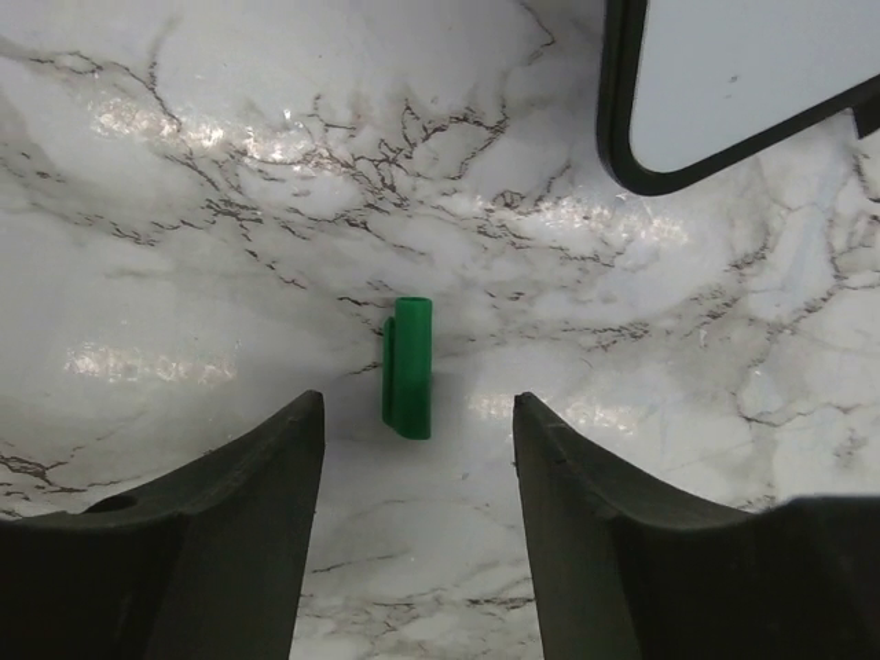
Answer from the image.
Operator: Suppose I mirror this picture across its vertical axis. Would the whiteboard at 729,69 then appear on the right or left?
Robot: left
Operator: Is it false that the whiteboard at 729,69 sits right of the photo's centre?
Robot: no
